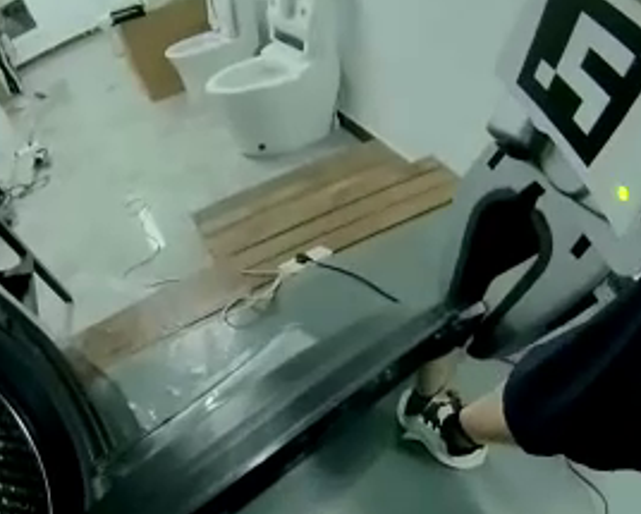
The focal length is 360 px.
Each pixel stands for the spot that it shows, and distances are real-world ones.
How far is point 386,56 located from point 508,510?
5.505 feet

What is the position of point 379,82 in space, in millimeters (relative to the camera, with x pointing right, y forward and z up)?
(283, 1699, 801)

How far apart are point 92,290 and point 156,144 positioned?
3.702 feet

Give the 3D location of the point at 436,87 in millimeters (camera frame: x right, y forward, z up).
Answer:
(462, 1444, 669)

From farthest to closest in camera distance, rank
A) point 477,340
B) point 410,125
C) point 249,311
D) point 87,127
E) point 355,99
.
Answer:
1. point 87,127
2. point 355,99
3. point 410,125
4. point 249,311
5. point 477,340

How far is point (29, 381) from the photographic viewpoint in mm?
420

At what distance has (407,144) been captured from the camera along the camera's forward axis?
172.3 cm

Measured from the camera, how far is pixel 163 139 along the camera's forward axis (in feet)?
7.06

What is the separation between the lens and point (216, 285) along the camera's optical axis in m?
1.03

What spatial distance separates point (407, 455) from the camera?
71.4 cm

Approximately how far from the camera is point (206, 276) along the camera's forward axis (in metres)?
1.05

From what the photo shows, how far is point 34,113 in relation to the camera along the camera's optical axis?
109.72 inches

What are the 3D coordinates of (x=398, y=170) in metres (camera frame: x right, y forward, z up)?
(0.325, 1.578, 0.361)

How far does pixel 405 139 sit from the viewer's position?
1728 mm

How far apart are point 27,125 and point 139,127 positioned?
4.706ft

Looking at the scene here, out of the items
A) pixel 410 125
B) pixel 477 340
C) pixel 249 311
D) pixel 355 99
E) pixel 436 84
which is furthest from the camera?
pixel 355 99

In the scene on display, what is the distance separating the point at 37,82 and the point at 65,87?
2.880 feet

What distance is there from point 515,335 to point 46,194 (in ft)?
8.17

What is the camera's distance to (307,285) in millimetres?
1030

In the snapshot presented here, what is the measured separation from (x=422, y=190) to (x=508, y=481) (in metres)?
1.06

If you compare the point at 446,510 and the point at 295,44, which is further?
the point at 295,44

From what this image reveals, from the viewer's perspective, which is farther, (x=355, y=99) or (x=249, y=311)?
(x=355, y=99)
